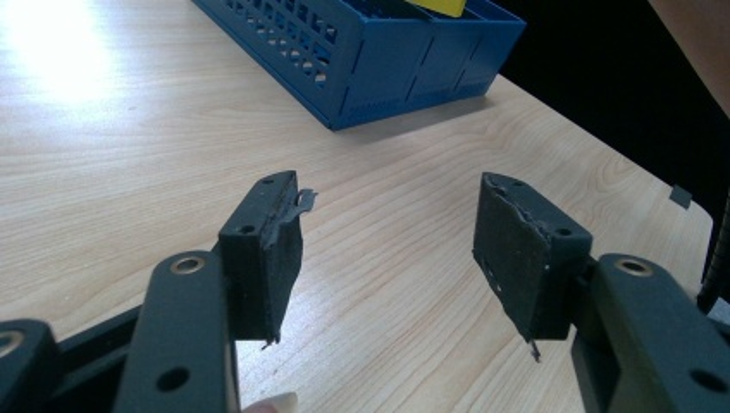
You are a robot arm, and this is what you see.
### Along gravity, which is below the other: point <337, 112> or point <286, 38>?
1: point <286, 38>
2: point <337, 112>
2

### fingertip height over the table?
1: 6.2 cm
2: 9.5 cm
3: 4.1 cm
2

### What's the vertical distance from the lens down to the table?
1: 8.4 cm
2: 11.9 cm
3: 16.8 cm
3

